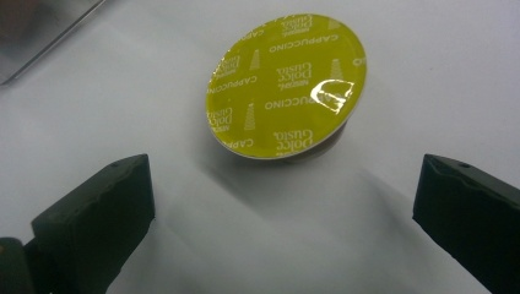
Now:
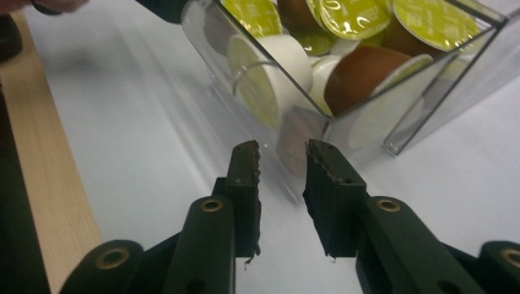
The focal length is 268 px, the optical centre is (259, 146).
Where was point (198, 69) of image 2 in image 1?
out of view
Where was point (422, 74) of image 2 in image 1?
out of view
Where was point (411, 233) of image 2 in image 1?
on the gripper
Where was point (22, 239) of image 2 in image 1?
out of view
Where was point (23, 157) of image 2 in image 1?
out of view
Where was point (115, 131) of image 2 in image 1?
out of view
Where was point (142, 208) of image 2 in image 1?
out of view
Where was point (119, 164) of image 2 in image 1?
out of view
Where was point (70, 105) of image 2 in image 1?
out of view
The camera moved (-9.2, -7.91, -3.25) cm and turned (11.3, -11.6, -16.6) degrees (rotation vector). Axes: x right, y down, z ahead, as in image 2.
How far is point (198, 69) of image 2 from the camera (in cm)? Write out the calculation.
Match in image 1: out of view, so can't triangulate
Depth by eye ≈ 25.8 cm
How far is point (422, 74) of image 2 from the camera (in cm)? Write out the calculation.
Match in image 1: out of view, so can't triangulate
Depth by eye ≈ 9.8 cm
